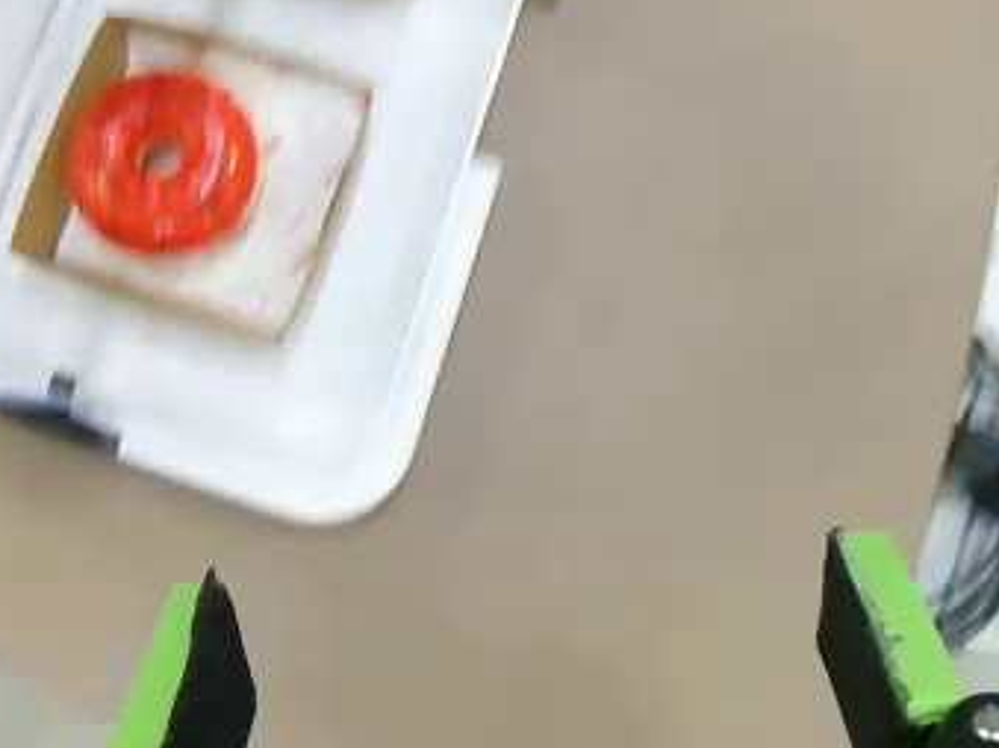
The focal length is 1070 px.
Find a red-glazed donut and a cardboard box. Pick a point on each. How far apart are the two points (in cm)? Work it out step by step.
Red-glazed donut: pixel (163, 148), depth ≈ 50.0 cm
Cardboard box: pixel (249, 281), depth ≈ 49.2 cm
Offset across the image ≈ 7.7 cm
Depth offset = 50.0 − 49.2 = 0.8 cm
Straight-line distance = √(offset across the image² + depth offset²) = √(7.7² + 0.8²) = 7.7 cm
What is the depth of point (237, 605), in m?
0.481
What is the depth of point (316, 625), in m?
0.478
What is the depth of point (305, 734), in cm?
47.2
